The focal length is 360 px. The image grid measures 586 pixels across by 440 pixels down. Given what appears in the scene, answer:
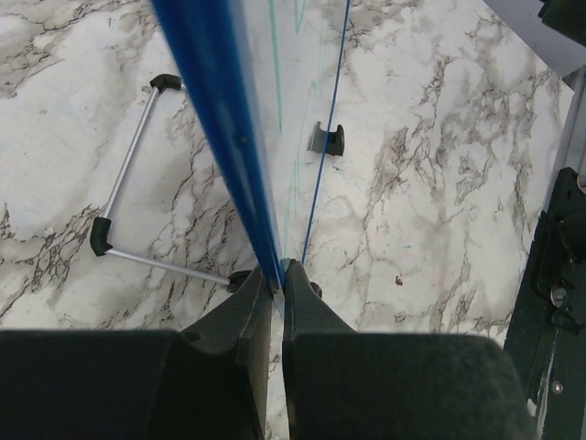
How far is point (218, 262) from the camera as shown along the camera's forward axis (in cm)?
27.6

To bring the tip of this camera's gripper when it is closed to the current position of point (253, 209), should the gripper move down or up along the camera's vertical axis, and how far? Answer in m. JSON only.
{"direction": "up", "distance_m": 0.022}

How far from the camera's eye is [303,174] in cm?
30.9

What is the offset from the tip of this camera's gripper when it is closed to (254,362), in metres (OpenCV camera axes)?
(-0.002, 0.010, -0.075)

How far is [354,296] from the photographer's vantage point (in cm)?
31.3

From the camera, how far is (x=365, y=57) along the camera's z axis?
1.284 feet

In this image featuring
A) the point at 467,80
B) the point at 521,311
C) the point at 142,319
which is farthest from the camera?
the point at 467,80

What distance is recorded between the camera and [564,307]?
0.402 metres

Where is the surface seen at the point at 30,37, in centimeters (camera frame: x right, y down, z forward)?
(-19.7, -13.9, 26.3)

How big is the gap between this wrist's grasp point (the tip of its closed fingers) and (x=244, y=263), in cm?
13.9

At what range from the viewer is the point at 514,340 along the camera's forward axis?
1.219 ft

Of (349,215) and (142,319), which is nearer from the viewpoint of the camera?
(142,319)

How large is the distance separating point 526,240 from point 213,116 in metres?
0.463

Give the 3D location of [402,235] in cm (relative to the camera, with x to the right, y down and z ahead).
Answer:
(10.4, 1.0, 35.0)

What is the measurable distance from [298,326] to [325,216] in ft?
0.804

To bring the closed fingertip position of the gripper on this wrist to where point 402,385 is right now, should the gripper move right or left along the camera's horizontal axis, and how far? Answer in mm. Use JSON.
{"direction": "right", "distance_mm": 16}

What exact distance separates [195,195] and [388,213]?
0.183m

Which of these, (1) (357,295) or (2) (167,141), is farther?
(1) (357,295)

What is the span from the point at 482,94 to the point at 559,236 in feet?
0.651

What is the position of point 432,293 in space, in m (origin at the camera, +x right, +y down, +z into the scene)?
(0.132, 0.067, 0.346)

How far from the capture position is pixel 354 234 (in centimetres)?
32.9

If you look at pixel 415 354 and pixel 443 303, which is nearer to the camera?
pixel 415 354

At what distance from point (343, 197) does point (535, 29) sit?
46.4 centimetres

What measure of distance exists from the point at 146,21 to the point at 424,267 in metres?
0.335

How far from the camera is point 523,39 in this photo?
55.0cm

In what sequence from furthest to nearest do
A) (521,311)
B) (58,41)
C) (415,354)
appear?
1. (521,311)
2. (58,41)
3. (415,354)

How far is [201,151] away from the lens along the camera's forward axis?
0.292m
